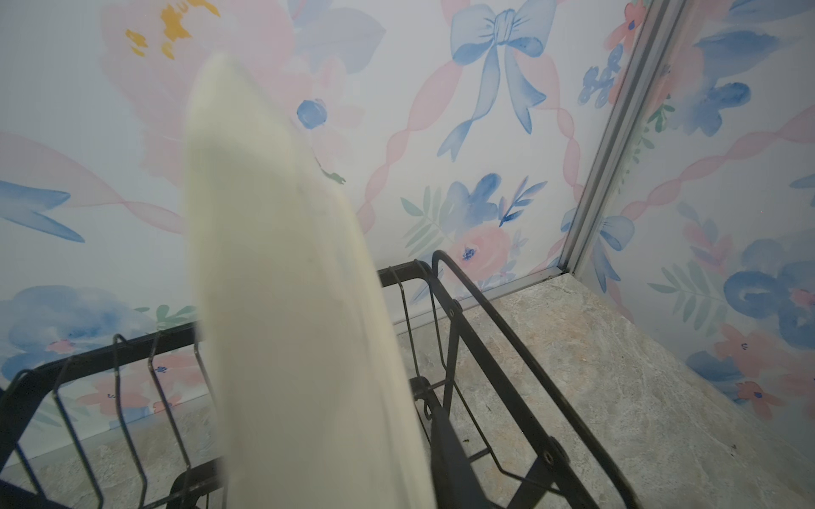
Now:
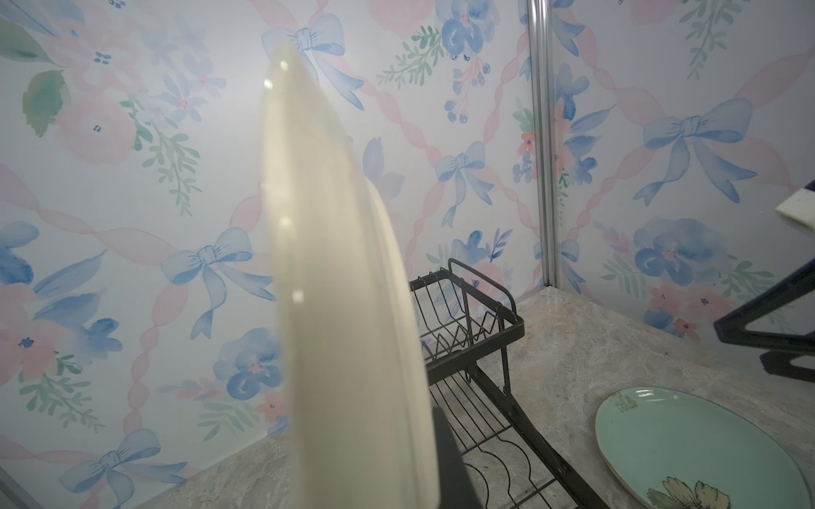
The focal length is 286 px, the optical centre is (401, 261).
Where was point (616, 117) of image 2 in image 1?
out of view
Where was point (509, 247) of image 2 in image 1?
[532, 208]
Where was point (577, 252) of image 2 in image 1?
[627, 239]
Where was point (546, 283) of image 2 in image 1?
[563, 265]
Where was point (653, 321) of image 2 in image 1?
[702, 368]
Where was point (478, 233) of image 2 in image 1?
[494, 178]
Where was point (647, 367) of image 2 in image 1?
[702, 465]
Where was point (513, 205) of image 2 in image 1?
[562, 144]
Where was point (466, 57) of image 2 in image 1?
out of view
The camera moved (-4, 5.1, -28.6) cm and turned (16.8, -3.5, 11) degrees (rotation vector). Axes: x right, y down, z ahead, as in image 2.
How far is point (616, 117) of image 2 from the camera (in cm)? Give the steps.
Match in image 1: out of view, so can't triangulate
Estimated depth ~ 58.8 cm
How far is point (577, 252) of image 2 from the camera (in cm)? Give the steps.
Match in image 1: (627, 239)
Lens distortion: small
Corrected for the turn = (627, 239) rotated by (-16.8, 3.5, -11) degrees = (656, 277)
Shift in x = 656 - 577 = 79 px
Pixels from centre = 656 - 401 = 255 px
Depth = (focal length * move right - pixels from centre * move ahead) / shift = (286 * (-4) - 255 * (-28.6)) / 79 = (-1144 - (-7293)) / 79 = 6149 / 79 = 77.8 cm
